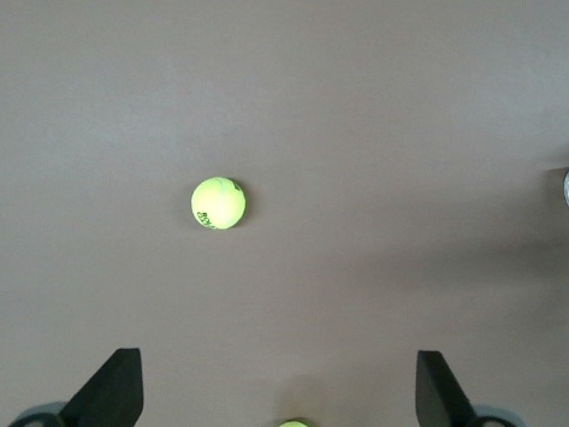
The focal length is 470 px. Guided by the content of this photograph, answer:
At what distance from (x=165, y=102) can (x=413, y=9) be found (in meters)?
0.355

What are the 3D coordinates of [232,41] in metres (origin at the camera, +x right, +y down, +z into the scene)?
(-0.069, -0.230, 0.619)

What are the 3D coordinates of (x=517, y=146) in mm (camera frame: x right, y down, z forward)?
(321, -93, 622)

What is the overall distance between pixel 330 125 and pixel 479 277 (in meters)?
0.299

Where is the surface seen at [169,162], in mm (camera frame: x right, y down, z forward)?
(-157, -69, 643)

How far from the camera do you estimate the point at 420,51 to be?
61.1cm

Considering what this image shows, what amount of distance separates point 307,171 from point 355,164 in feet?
0.218

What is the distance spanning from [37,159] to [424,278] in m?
0.558

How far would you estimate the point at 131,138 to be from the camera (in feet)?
2.102

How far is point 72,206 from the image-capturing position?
65.6 centimetres

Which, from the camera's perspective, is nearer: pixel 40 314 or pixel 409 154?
pixel 409 154

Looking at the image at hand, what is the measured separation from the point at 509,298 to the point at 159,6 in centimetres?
62.8

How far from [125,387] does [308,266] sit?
0.519 metres

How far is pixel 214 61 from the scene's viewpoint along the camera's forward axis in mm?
623

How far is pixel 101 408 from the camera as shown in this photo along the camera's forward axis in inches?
4.97

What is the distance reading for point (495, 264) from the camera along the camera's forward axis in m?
0.643

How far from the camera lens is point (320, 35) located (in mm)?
614

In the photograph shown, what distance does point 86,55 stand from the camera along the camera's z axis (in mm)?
629

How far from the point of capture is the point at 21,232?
0.663m

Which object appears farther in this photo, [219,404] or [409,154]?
[219,404]

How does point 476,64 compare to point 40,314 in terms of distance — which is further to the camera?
point 40,314
